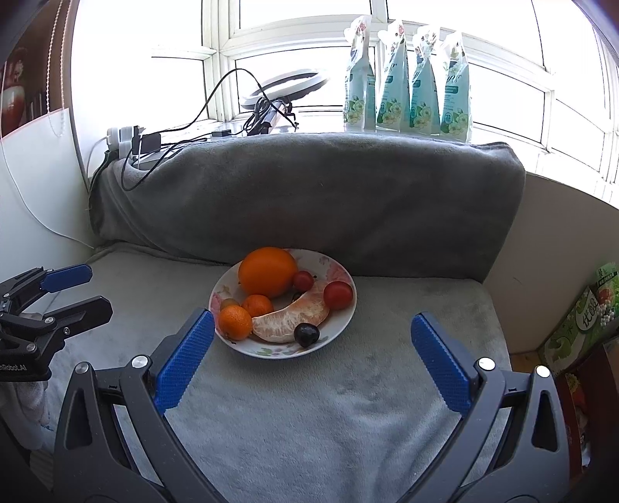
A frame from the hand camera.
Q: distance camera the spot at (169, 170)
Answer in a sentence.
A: From the look of it, the spot at (169, 170) is 28.1 cm from the camera.
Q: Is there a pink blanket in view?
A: no
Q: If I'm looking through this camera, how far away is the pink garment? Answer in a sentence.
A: I don't see the pink garment anywhere in the frame.
